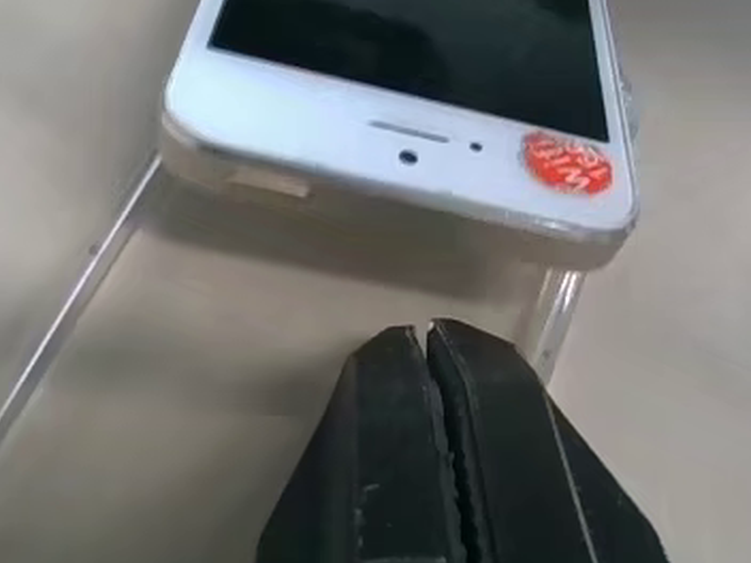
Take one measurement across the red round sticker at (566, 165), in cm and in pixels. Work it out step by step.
Actual size ~ 1.0 cm
Edges: (526, 153), (612, 179)
Size in the image = sqrt((612 - 526)**2 + (179 - 153)**2) = 90 px
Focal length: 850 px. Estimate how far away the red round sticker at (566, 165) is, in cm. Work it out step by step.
Distance = focal length * actual size / size in the image = 850 * 1.0 / 90 = 9.4 cm
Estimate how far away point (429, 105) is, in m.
0.098
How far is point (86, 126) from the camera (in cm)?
11.7
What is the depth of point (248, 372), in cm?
10.1
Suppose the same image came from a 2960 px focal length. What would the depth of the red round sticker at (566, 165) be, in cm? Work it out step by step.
Distance = focal length * actual size / size in the image = 2960 * 1.0 / 90 = 32.9 cm
